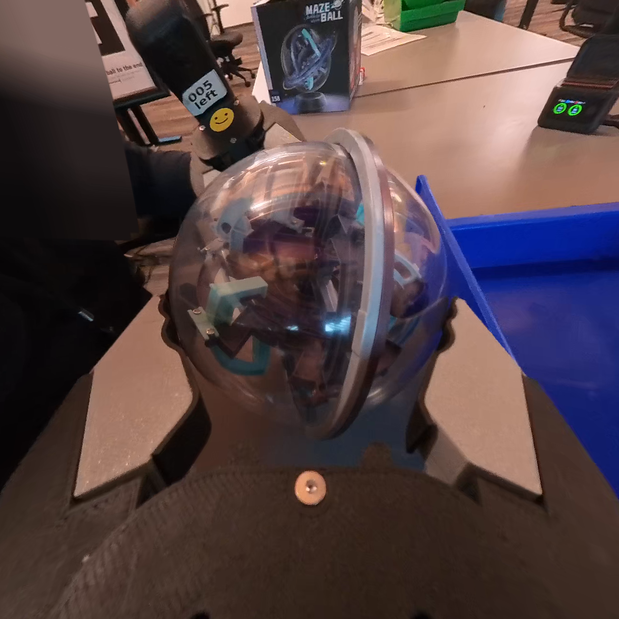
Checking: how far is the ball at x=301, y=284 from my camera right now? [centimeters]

About 9.6 centimeters.

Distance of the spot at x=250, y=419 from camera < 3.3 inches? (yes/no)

no

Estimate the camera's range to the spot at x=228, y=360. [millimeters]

It's roughly 106 millimeters from the lens.

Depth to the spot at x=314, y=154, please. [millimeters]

Estimated at 110 millimeters.

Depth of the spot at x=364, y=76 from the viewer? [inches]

26.0 inches.

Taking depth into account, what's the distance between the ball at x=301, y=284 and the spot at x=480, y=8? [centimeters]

Close to 237.4 centimeters.

